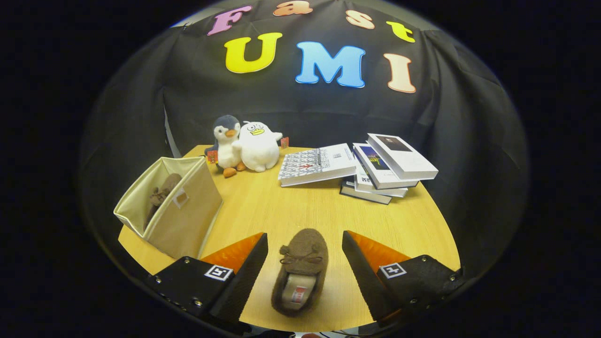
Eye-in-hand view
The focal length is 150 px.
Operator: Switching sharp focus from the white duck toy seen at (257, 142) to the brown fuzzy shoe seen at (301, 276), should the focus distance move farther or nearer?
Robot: Nearer
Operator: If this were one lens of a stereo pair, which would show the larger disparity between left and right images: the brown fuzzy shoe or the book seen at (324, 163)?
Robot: The brown fuzzy shoe
